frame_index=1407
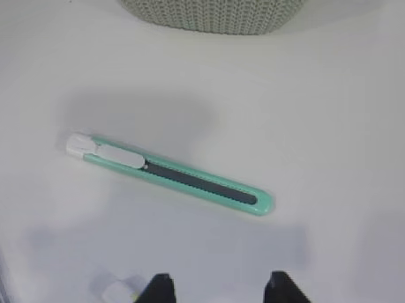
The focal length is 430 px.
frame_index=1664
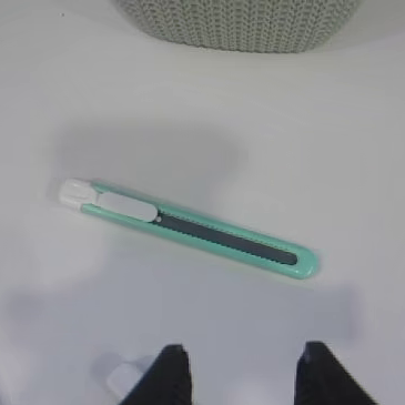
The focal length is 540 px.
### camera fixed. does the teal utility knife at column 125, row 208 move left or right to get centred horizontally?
right

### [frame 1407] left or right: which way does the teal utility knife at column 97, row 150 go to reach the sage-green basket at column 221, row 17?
right

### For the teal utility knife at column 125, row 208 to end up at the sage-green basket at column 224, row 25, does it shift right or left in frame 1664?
right

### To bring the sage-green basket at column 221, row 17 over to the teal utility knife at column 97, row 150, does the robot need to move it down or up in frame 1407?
down

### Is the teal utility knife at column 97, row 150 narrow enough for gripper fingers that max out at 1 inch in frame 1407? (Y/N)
Y

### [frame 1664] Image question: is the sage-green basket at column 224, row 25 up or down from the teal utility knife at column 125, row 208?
up

